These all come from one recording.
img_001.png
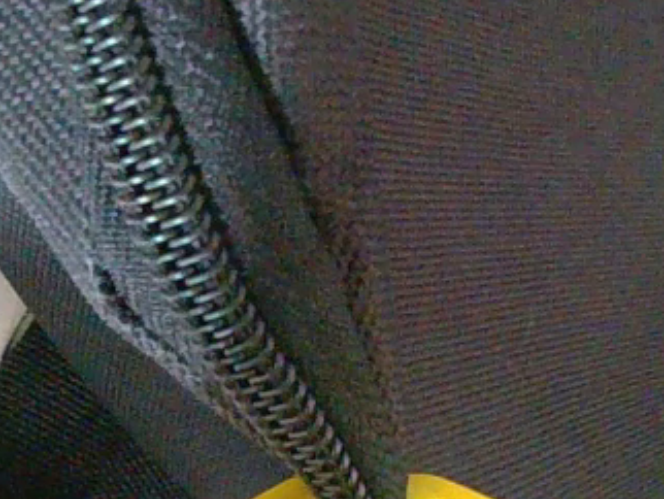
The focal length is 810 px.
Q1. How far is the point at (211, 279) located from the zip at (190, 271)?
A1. 0.2 centimetres

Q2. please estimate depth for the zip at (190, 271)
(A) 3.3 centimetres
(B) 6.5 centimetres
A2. B

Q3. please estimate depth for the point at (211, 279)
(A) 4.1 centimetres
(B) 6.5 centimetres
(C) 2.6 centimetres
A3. B

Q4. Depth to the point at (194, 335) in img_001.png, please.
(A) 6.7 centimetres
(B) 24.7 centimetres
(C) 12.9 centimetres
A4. A

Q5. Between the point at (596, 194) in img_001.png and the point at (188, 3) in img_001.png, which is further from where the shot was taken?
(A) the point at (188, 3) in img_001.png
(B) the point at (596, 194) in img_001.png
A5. B

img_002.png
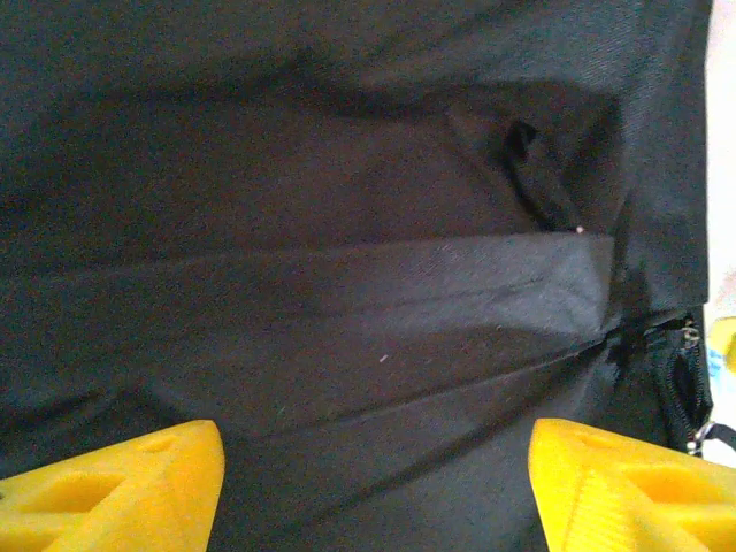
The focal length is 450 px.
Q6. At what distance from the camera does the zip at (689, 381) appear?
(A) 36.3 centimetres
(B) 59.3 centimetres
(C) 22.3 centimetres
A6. C

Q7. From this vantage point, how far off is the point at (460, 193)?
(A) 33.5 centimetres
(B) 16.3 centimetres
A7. B

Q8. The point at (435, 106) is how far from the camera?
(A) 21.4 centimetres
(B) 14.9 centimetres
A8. B

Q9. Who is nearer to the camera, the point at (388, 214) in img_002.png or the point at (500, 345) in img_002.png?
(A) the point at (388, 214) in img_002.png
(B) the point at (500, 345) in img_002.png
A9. A

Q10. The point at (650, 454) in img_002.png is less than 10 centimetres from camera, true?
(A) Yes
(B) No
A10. A

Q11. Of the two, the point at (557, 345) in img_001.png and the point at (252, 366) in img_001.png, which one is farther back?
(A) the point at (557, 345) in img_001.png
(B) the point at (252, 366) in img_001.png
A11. A

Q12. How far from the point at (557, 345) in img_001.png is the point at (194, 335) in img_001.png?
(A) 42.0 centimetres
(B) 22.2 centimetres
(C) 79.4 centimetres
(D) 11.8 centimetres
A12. D

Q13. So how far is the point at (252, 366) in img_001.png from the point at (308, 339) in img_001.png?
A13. 0.5 centimetres

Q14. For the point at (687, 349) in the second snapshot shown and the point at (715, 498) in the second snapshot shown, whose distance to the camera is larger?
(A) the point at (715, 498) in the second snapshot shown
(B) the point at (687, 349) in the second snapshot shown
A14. B

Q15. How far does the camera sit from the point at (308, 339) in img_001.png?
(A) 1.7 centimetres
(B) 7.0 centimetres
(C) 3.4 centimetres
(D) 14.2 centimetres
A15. B

